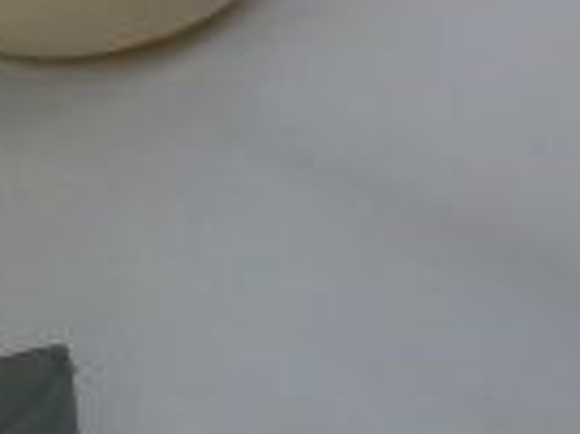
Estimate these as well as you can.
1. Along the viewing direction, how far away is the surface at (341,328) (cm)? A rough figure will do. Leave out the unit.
17
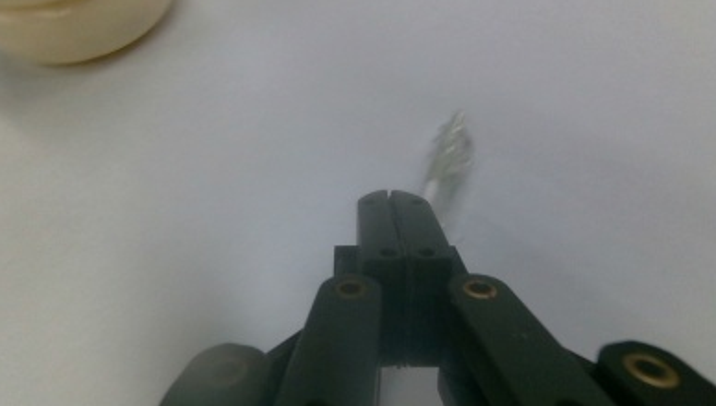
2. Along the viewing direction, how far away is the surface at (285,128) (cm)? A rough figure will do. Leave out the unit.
18
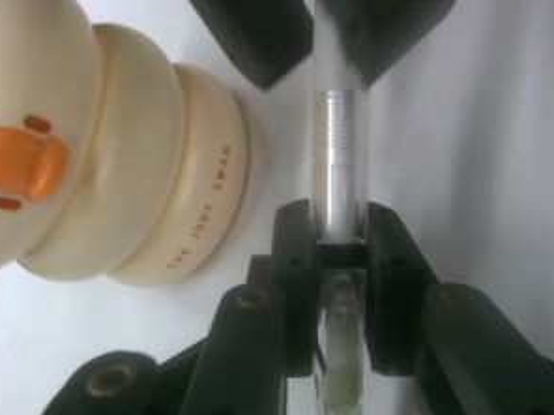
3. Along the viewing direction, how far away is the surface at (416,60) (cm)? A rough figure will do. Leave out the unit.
13
